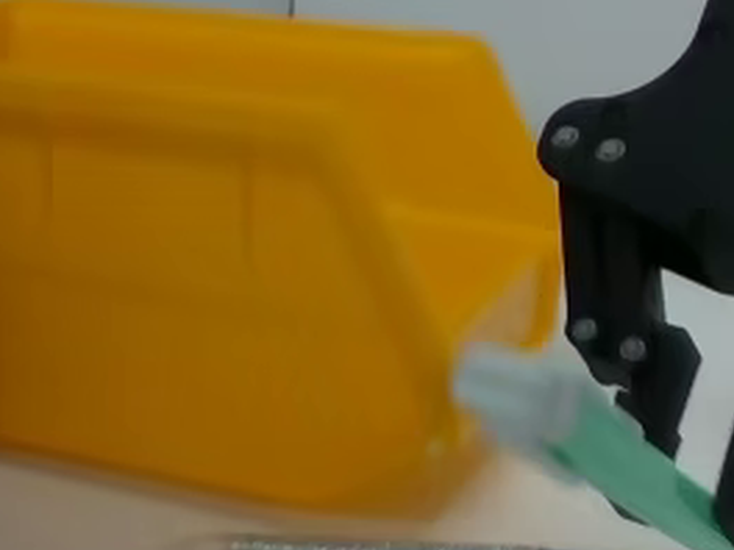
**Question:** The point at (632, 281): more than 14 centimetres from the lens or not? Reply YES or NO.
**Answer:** YES

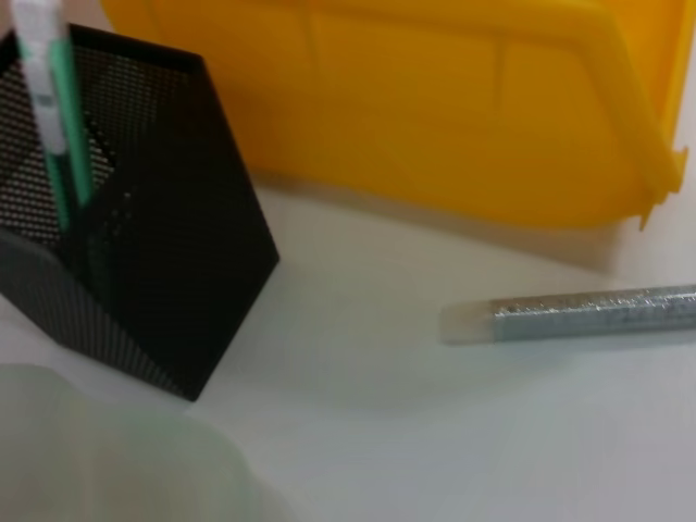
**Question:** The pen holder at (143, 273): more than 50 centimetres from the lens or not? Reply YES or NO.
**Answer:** NO

